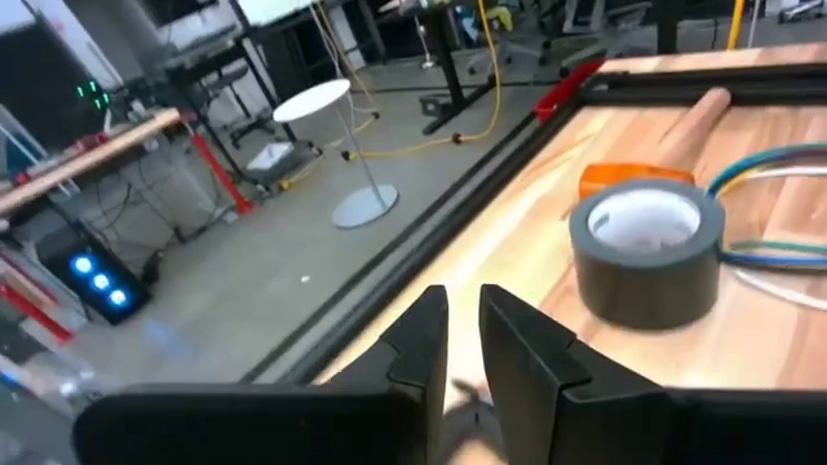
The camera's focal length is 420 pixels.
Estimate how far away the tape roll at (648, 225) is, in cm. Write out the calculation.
Actual size ~ 12.2 cm
Opposite edges: (647, 181), (647, 328)
Apparent size = 328 - 181 = 147 px
Distance = focal length * actual size / apparent size = 420 * 12.2 / 147 = 34.9 cm
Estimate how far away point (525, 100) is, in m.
2.90
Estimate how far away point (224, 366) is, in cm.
168.9
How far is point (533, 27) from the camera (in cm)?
323.5
